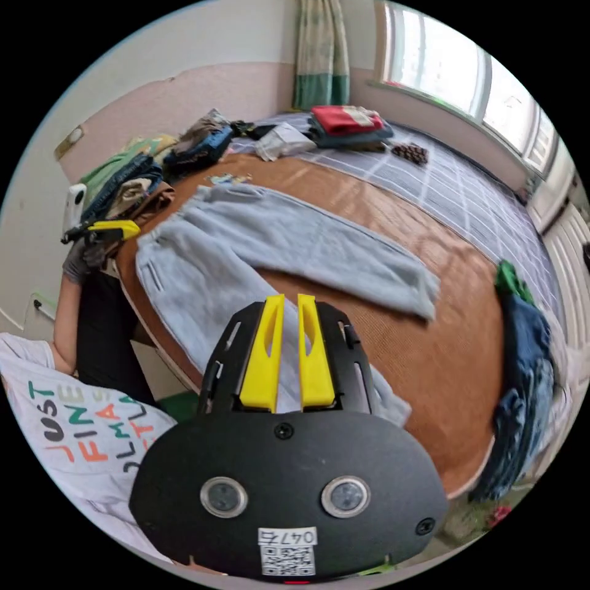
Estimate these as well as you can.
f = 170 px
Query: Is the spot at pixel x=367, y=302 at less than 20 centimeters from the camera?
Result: no
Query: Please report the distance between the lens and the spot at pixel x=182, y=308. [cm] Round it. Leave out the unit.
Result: 26
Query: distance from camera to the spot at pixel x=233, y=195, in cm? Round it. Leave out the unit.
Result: 37
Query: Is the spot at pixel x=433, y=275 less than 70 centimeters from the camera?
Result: yes
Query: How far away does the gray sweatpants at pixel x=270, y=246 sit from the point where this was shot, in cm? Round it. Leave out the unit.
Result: 32
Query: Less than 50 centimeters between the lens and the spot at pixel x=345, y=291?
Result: yes
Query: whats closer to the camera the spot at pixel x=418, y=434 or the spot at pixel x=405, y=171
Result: spot at pixel x=418, y=434
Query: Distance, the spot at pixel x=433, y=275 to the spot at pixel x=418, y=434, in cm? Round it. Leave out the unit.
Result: 32
